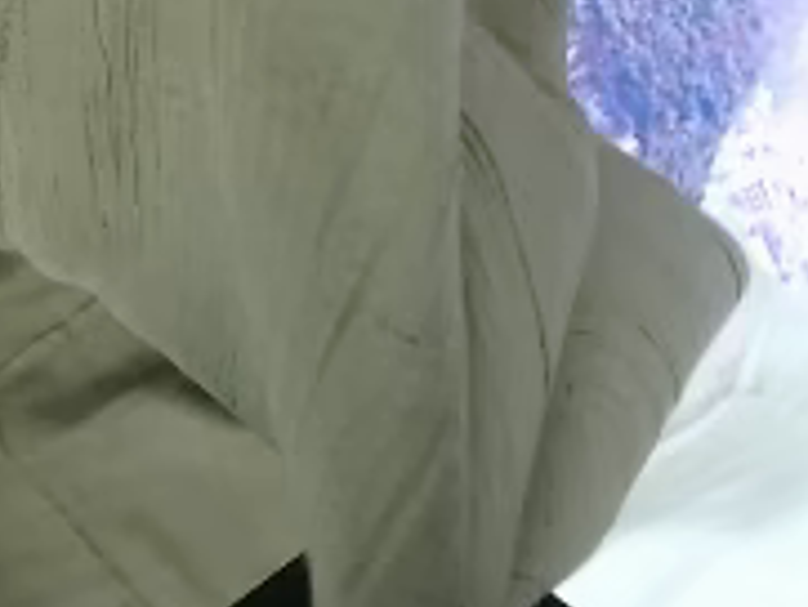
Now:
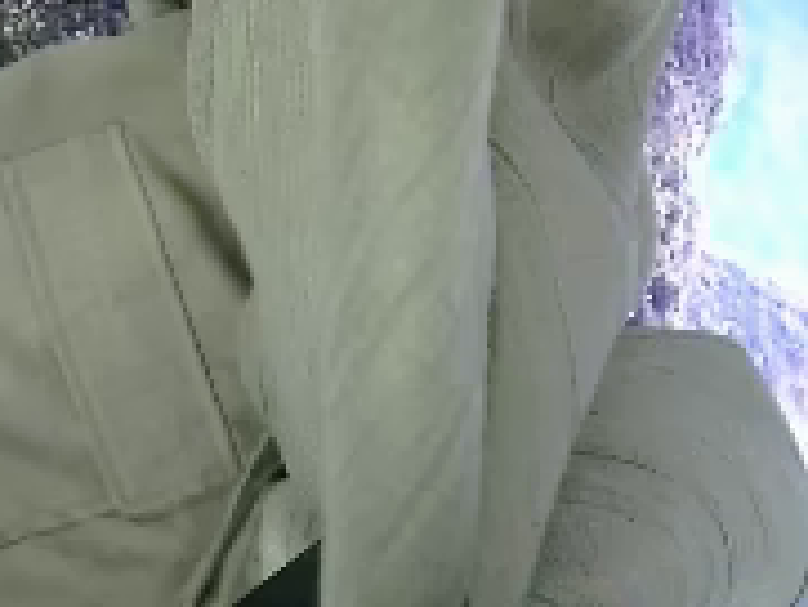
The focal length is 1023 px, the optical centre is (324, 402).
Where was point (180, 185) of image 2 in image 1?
out of view
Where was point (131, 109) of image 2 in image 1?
out of view
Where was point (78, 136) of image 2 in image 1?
out of view
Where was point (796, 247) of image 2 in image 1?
out of view
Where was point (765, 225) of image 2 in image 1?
out of view
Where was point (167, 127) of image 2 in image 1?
out of view
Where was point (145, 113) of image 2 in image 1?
out of view
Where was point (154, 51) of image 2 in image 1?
out of view
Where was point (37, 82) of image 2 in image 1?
out of view
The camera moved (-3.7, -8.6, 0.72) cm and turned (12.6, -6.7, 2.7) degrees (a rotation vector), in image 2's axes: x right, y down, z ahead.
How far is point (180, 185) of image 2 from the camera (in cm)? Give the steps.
In image 1: out of view, so can't triangulate
Depth ≈ 42.2 cm
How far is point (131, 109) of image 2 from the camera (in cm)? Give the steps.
In image 1: out of view, so can't triangulate
Depth ≈ 42.7 cm
